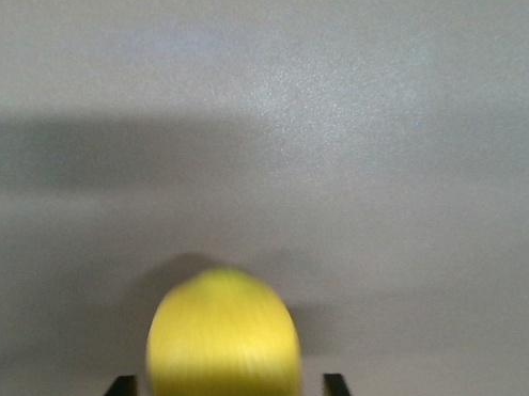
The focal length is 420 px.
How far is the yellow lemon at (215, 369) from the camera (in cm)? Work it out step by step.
True size ~ 6.1 cm
Opposite edges: (151, 385), (299, 349)
Apparent size = sqrt((299 - 151)**2 + (385 - 349)**2) = 152 px
Distance = focal length * true size / apparent size = 420 * 6.1 / 152 = 16.9 cm
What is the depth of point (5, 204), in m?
0.172
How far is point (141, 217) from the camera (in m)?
0.179
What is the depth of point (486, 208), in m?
0.195
